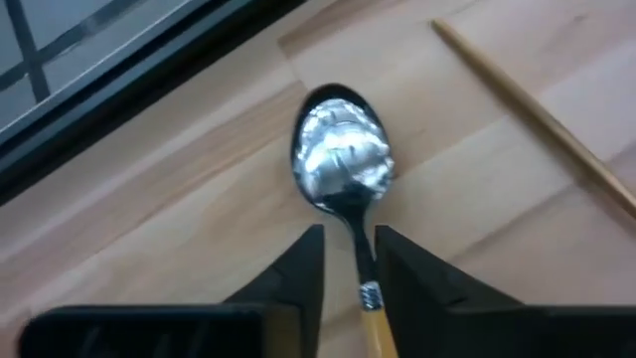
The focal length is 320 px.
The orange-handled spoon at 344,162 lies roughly 3 centimetres from the fingertips.
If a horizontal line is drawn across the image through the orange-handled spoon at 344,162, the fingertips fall below it.
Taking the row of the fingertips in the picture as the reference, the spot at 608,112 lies above it.
